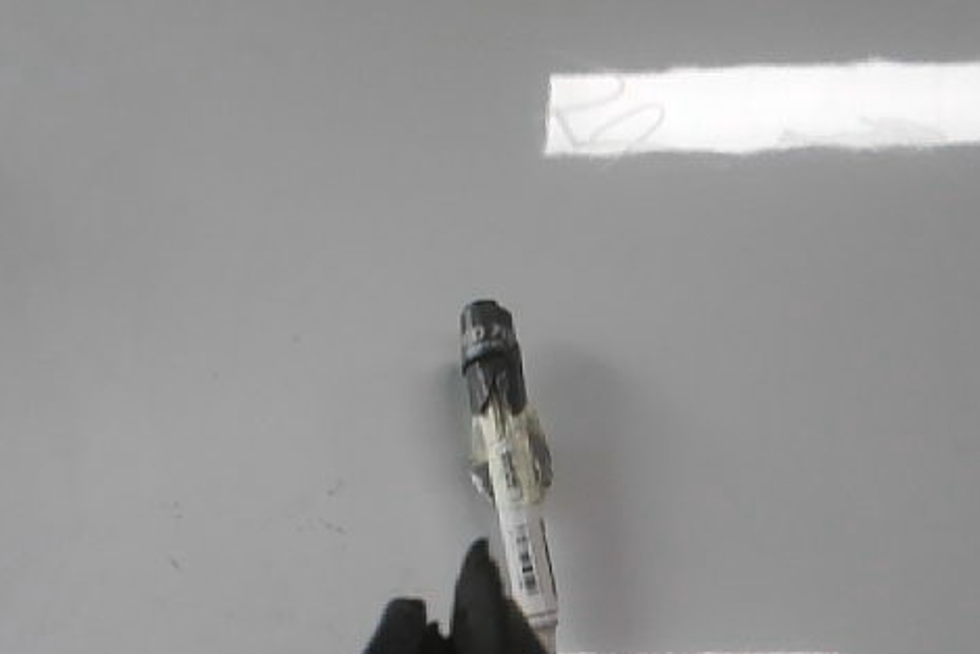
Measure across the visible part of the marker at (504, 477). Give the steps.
True size ≈ 2.7 cm
Opposite edges: (475, 481), (550, 473)
Size in the image = √((550 − 475)² + (481 − 473)²) = 75 px
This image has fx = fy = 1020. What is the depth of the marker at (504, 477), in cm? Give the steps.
Distance from the camera = focal length × true size / size in the image = 1020 × 2.7 / 75 = 36.7 cm
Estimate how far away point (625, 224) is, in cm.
40.9
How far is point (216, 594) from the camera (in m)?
0.364
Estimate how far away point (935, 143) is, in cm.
42.2
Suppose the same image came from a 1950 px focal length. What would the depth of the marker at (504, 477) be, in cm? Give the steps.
Distance from the camera = focal length × true size / size in the image = 1950 × 2.7 / 75 = 70.2 cm
